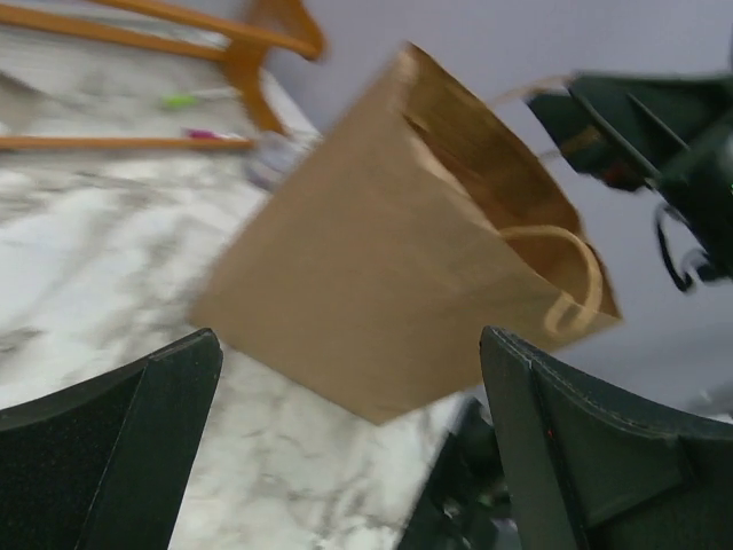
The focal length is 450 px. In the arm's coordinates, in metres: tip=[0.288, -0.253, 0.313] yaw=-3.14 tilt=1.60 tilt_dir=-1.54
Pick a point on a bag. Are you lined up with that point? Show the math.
Bag: at (401, 253)
Where the gripper would land if it went straight down: (102, 524)
Offset right in the image ≈ 0.081 m
Offset up in the image ≈ 0.136 m
Image right, in the arm's axes = (cos(yaw), sin(yaw)) = (cos(-3.14), sin(-3.14)) = (-1.000, -0.002)
Image up, in the arm's axes = (-sin(yaw), cos(yaw)) = (0.002, -1.000)
Move = offset right × image right + offset up × image up = 0.081 × (-1.000, -0.002) + 0.136 × (0.002, -1.000) = (-0.081, -0.136) m
Target = tip + move = (0.288, -0.253) + (-0.081, -0.136) = (0.207, -0.389) m
Length of the move = √((-0.081)² + (-0.136)²) = 0.158 m
Lined up (within 0.02 m)? 0.158 ≥ 0.02, so no
